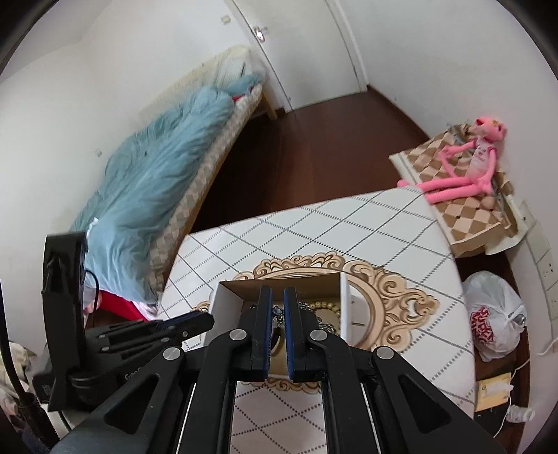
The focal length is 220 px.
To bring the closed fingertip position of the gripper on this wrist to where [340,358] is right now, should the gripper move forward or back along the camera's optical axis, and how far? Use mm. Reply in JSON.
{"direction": "back", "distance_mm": 68}

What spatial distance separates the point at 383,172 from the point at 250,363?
1.17m

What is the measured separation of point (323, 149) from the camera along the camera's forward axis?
4.387 feet

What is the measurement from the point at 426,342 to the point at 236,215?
1.19 meters

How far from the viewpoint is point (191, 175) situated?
754 millimetres

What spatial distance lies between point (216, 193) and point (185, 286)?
121.9 cm

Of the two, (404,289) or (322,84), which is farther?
(322,84)

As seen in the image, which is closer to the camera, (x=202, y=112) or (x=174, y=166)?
(x=174, y=166)

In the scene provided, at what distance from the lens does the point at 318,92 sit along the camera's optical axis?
186.7 cm

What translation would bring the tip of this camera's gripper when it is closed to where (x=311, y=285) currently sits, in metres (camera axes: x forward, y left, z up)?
(0.136, -0.041, -0.024)

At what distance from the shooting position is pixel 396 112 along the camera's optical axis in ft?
4.16

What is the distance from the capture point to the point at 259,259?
39.0 centimetres

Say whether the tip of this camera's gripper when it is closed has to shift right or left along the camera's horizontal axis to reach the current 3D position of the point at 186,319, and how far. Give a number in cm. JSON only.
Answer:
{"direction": "left", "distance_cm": 8.6}

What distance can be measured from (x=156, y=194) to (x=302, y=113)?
71.77 inches

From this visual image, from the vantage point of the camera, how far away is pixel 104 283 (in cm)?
43.6

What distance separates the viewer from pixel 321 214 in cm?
39.3

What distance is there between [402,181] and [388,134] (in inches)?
32.49

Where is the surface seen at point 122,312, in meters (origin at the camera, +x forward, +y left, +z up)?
(0.696, 0.653, -0.317)

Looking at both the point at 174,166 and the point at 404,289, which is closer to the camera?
the point at 404,289

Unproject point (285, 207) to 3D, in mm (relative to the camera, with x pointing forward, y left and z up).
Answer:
(1145, -44, 162)

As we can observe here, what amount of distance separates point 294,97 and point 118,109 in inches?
84.89

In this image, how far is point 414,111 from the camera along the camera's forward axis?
0.97 meters

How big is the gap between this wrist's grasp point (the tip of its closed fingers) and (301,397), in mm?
194

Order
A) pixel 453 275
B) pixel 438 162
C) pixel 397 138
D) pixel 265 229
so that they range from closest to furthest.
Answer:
pixel 453 275, pixel 265 229, pixel 438 162, pixel 397 138

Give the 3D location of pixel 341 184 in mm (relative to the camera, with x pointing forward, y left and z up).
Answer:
(1079, -336, 277)

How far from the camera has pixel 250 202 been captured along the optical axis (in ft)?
4.25

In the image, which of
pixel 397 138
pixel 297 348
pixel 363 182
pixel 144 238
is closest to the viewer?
pixel 297 348
